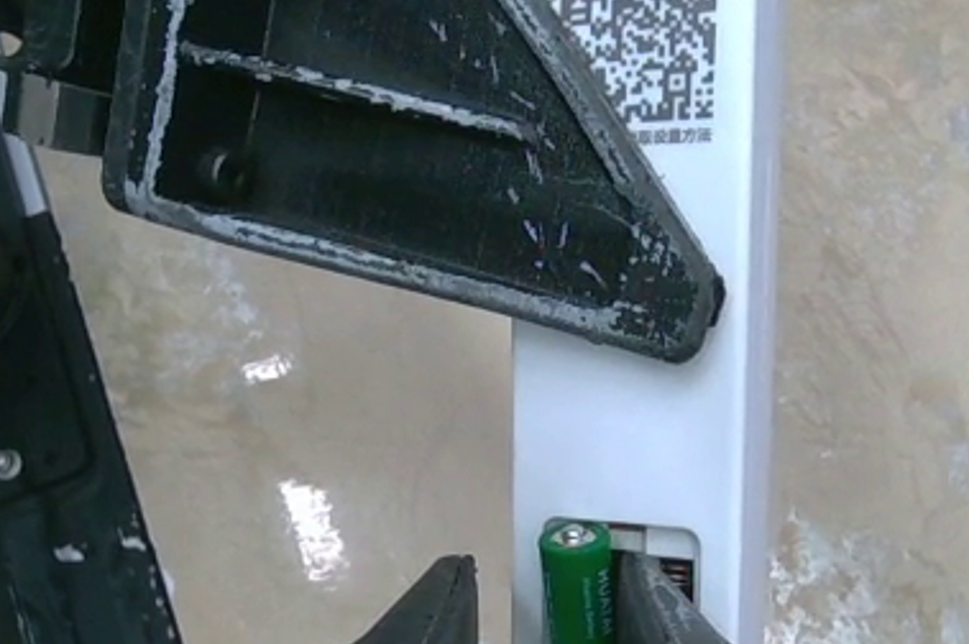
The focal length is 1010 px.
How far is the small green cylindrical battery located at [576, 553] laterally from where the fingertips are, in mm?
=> 4 millimeters right or so.
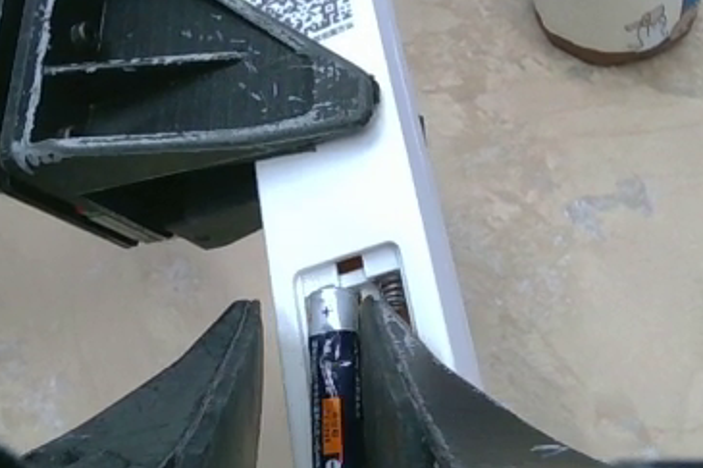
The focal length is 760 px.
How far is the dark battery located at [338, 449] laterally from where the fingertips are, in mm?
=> 5 millimeters right or so.
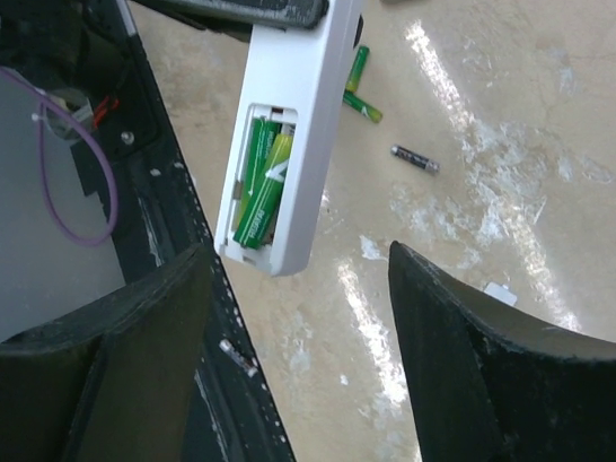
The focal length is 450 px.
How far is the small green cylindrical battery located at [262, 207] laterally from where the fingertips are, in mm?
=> 13 millimeters left or so.
